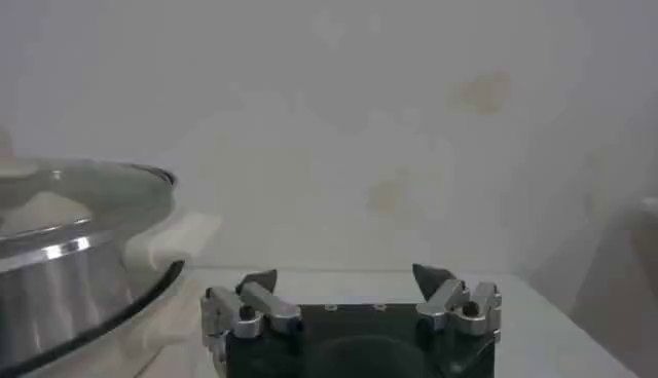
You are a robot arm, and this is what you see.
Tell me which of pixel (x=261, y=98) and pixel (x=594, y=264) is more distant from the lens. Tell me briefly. Pixel (x=594, y=264) is the more distant one.
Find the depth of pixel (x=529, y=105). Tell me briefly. It's roughly 53.7 cm from the lens.
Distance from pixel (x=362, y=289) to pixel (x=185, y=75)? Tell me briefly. Best guess: 44.2 cm.
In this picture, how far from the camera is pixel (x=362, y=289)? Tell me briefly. Roughly 55.2 cm from the viewpoint.
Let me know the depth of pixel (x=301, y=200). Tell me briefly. Its depth is about 57.3 cm.
